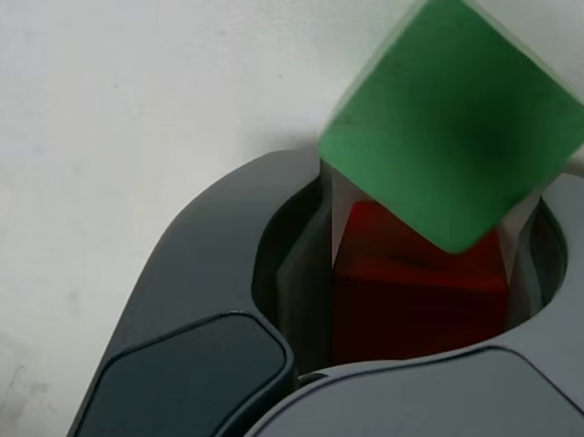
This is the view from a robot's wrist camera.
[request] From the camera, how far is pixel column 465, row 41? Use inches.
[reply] Roughly 3.4 inches.
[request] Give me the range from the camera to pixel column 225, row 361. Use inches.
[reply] I'd estimate 2.8 inches.
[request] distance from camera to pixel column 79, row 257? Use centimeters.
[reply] I'd estimate 18.9 centimeters.
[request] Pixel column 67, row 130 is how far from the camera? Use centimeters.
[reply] I'd estimate 16.6 centimeters.
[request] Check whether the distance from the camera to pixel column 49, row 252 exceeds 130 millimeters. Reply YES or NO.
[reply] YES
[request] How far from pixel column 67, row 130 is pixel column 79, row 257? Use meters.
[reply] Looks like 0.048 meters.
